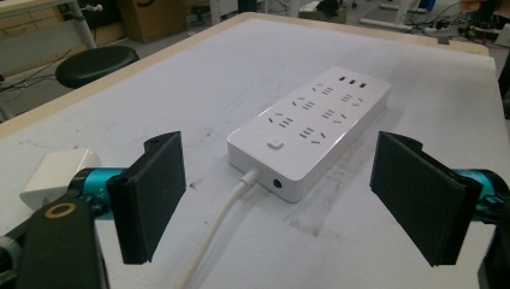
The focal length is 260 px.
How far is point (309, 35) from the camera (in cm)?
55.0
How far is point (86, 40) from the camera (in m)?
1.568
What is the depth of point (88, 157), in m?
0.244
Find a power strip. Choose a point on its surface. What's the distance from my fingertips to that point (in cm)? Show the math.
Where the fingertips would meet: at (277, 161), depth ≈ 11.4 cm
Power strip: at (313, 124), depth ≈ 26.5 cm
Forward = object depth − fingertip depth = 26.5 − 11.4 = 15.1 cm
Right of the fingertips ≈ 4.9 cm
Down from the fingertips ≈ -2.8 cm
Straight-line distance = √(forward² + right² + down²) = √(15.1² + 4.9² + (-2.8)²) = 16.1 cm
